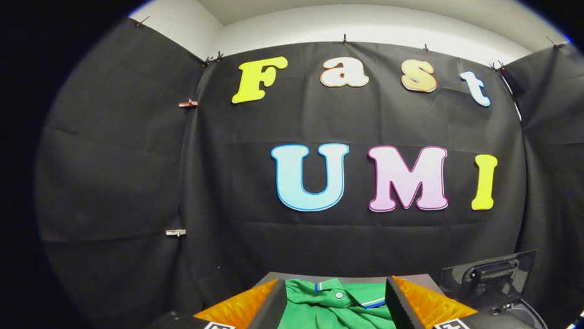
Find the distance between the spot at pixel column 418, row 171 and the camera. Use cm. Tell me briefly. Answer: Looks like 79.1 centimetres.
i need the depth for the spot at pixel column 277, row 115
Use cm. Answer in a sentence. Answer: The depth is 98.0 centimetres.
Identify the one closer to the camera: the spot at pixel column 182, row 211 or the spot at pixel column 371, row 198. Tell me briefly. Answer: Looks like the spot at pixel column 371, row 198.
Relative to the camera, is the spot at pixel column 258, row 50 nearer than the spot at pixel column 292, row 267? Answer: nope
